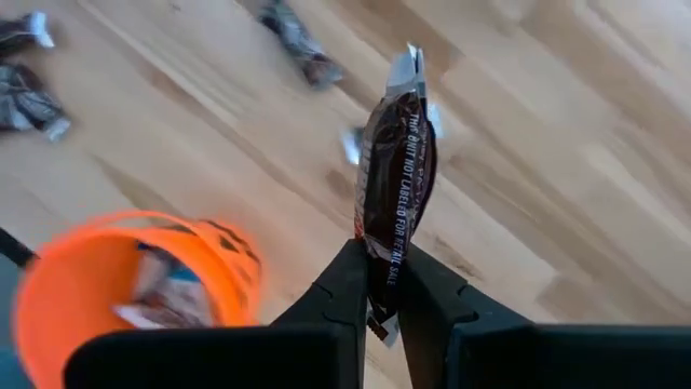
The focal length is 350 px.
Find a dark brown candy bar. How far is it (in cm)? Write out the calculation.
Position in the image: (320, 69)
Opposite edges: (289, 53), (311, 36)
Apparent size = sqrt((311 - 289)**2 + (53 - 36)**2) = 28 px
True size ~ 2.4 cm
Distance from the camera = focal length * true size / apparent size = 350 * 2.4 / 28 = 30.0 cm
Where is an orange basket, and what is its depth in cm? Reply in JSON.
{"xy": [78, 282], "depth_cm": 24.7}
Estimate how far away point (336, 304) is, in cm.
6.5
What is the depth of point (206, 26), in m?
0.30
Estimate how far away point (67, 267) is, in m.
0.23
